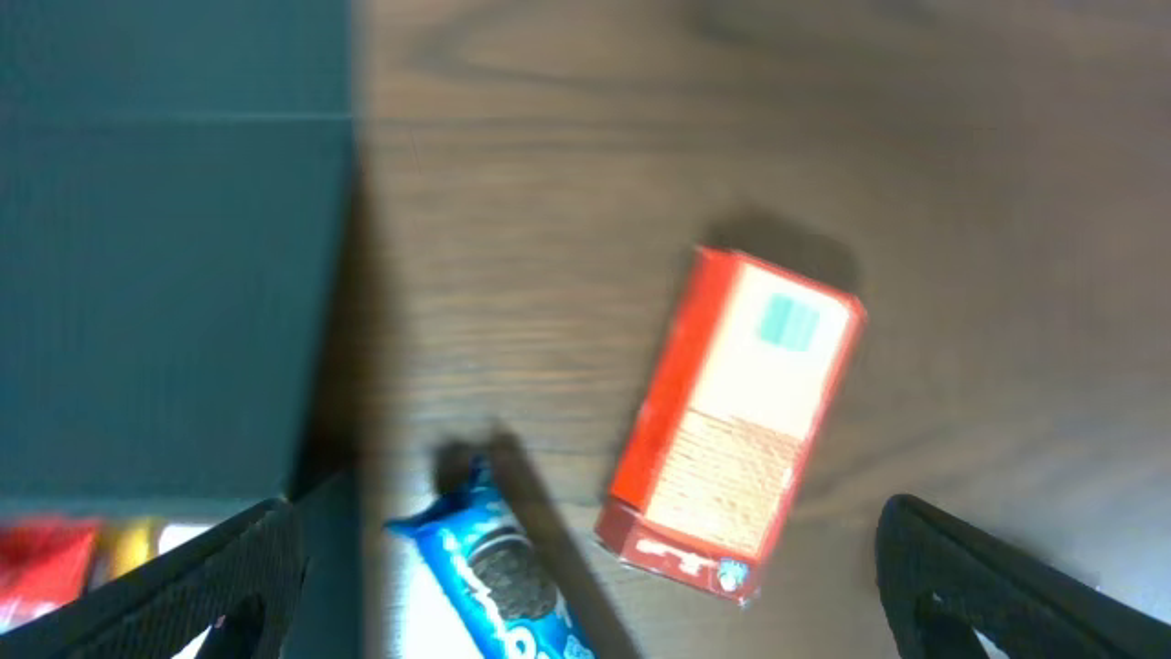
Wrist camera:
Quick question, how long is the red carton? I'd say 5.5 inches.
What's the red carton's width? My estimate is 2.9 inches.
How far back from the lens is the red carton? Depth: 9.9 inches.
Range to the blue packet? It's 10.0 inches away.
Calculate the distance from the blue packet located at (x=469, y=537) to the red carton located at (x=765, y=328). Approximately 6.1 inches.
